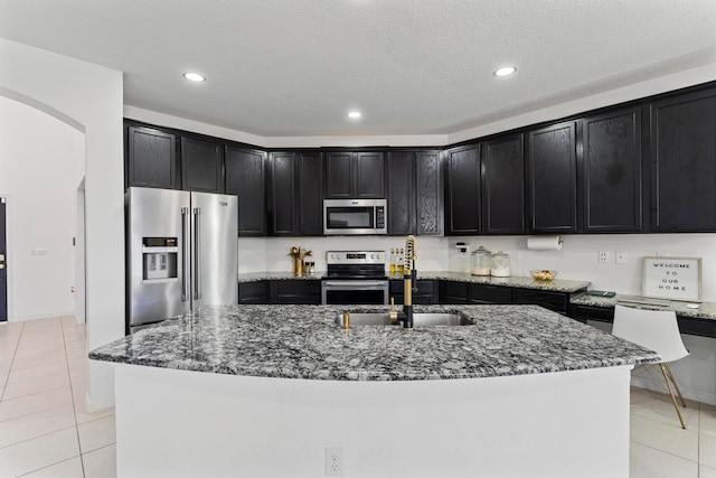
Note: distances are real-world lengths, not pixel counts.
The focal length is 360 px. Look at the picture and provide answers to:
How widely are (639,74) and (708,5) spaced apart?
866 millimetres

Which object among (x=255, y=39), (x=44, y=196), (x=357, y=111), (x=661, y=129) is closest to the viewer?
(x=255, y=39)

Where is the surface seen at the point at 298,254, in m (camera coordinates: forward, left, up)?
(4.66, 0.78, -0.20)

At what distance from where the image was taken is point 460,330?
1.68 m

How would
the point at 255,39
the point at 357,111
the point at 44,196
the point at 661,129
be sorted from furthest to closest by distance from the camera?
the point at 44,196
the point at 357,111
the point at 661,129
the point at 255,39

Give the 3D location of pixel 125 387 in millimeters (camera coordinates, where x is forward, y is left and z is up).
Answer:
(1487, 962, -617)

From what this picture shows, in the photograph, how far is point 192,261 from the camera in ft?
10.4

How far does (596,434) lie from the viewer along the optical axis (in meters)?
1.42

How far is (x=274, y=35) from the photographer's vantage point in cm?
226

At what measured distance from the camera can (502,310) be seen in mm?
2113

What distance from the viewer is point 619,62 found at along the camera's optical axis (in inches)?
104

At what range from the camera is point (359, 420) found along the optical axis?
4.59ft

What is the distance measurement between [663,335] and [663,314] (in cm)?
14

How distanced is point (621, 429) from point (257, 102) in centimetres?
344

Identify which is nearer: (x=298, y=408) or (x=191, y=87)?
(x=298, y=408)

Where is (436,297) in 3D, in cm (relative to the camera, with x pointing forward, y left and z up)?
(414, -91, -67)

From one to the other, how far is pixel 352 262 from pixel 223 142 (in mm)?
2051

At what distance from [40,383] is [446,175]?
181 inches

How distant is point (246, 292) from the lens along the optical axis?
3947 mm

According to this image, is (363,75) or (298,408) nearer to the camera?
(298,408)

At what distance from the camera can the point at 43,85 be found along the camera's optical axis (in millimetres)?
2477

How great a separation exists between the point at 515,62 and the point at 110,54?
114 inches

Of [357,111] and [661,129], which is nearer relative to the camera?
[661,129]
